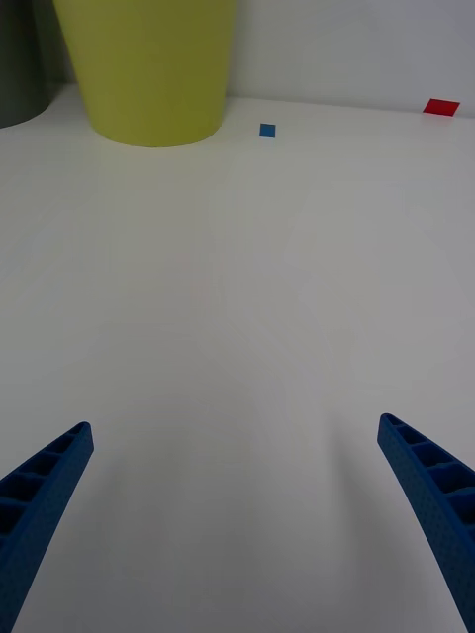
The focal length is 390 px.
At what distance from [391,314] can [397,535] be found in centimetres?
14.6

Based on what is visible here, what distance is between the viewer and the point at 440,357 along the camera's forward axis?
0.251 meters

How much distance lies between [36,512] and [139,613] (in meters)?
0.087

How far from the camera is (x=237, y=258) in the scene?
0.993 feet

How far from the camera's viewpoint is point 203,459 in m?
0.196

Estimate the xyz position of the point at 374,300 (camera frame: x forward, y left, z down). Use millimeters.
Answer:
(282, -102, -14)

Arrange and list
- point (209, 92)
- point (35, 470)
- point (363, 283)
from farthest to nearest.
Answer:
point (209, 92) → point (363, 283) → point (35, 470)

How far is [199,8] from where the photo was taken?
0.332 metres

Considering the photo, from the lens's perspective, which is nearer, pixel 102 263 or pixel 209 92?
pixel 102 263

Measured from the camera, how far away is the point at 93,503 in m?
0.178

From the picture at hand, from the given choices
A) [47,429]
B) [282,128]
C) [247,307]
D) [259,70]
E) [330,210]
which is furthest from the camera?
[259,70]

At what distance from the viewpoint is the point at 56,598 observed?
154 mm

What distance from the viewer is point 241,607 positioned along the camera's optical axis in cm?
15.6

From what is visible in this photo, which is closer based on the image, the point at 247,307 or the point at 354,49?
the point at 247,307

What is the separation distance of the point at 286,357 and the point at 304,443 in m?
0.056

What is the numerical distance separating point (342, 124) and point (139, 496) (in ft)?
1.627

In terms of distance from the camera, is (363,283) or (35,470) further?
(363,283)

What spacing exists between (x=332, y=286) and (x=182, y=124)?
0.250 m

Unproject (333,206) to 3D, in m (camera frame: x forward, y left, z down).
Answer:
(0.364, -0.094, -0.106)

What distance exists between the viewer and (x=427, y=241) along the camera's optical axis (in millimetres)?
336

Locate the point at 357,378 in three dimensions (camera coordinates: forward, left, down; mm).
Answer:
(235, -75, 36)

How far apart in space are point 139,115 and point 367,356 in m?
0.325

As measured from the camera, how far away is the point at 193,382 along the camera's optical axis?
22.5 centimetres
